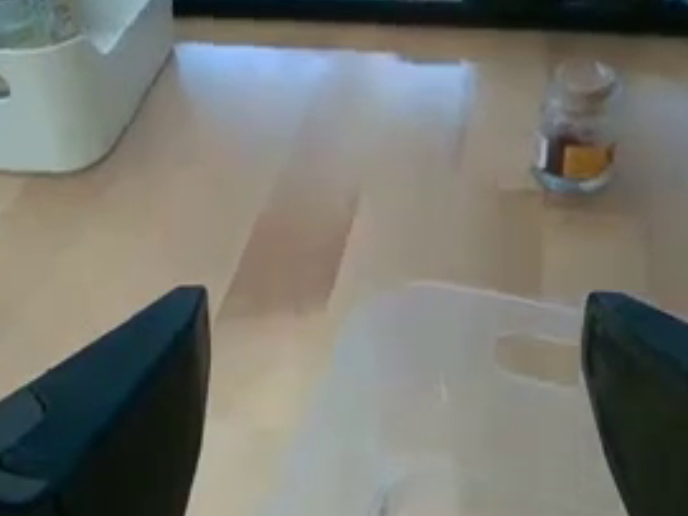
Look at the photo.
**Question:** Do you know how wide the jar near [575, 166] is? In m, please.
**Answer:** Around 0.036 metres, I'd say.

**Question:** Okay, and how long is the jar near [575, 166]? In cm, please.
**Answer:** Roughly 6.6 centimetres.

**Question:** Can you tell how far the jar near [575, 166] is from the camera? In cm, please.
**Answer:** Roughly 41.7 centimetres from the viewpoint.

